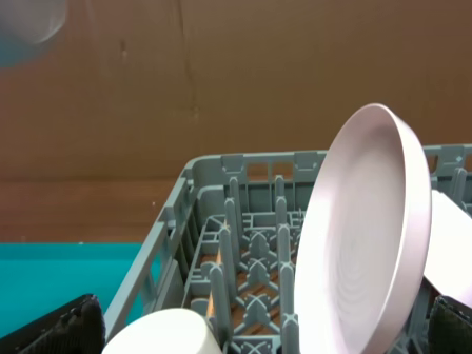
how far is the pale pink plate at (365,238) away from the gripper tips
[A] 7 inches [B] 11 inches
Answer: [A] 7 inches
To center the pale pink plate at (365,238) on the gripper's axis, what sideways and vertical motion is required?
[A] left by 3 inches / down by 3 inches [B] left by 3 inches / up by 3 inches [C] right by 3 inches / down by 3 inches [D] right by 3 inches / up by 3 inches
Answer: [C] right by 3 inches / down by 3 inches
